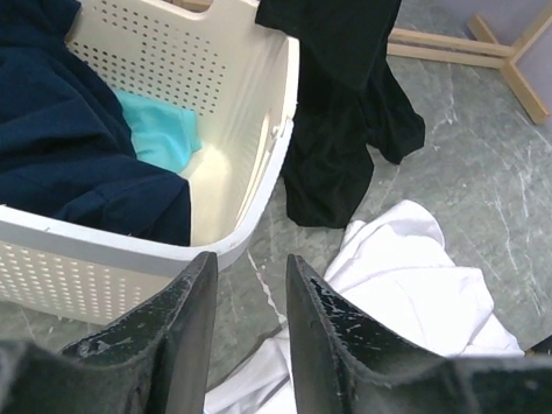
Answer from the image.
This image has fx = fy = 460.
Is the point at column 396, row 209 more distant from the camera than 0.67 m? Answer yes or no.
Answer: No
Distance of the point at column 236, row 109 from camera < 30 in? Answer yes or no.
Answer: Yes
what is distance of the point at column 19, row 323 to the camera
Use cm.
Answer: 38.0 cm
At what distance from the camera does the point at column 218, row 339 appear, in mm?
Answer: 427 mm
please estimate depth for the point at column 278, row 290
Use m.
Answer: 0.472 m
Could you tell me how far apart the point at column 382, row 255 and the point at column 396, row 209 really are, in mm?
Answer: 65 mm
